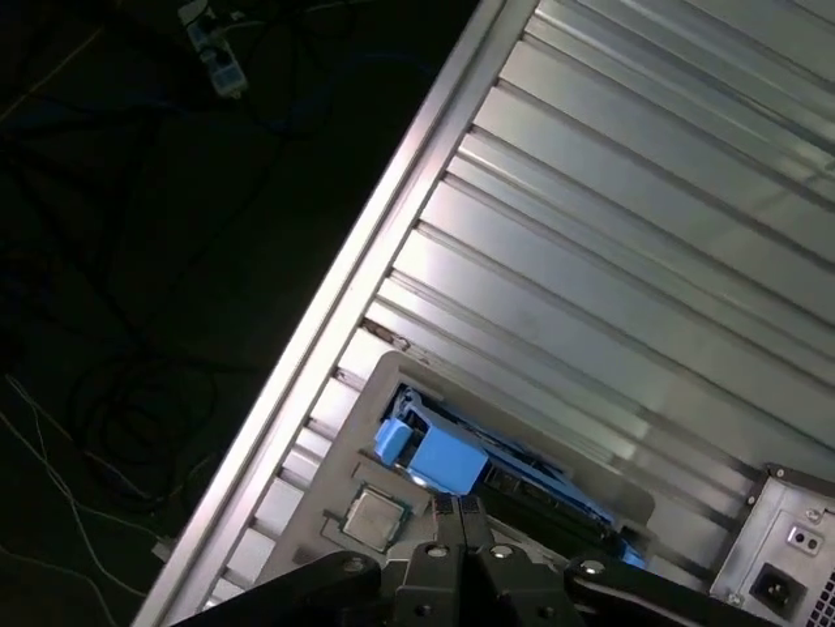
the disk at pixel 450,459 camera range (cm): 20.4
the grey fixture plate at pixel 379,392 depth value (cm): 35.4
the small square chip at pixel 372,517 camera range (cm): 34.0
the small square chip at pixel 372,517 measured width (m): 0.035
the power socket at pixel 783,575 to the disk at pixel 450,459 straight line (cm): 26.8
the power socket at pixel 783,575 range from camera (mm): 321
